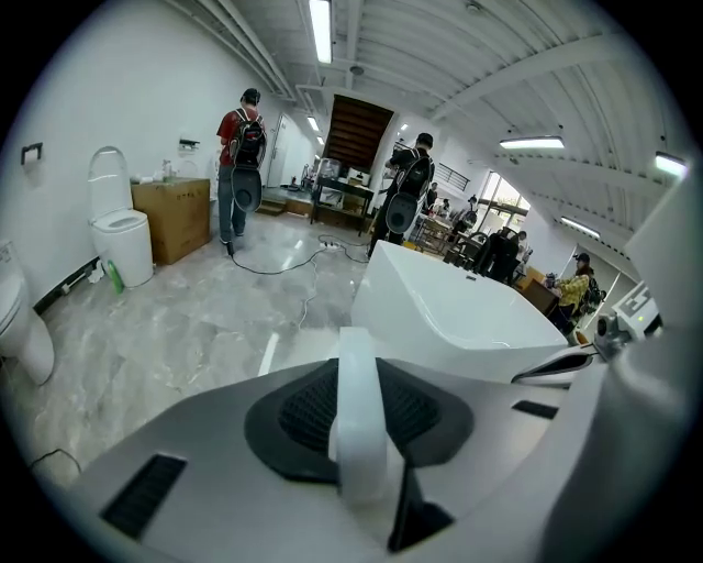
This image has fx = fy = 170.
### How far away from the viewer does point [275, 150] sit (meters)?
3.445m

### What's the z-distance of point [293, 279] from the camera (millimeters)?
1317mm

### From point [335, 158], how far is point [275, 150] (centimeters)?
172.0cm

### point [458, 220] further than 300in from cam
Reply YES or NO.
NO

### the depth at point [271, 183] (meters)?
4.017m

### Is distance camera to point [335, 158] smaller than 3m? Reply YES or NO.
NO

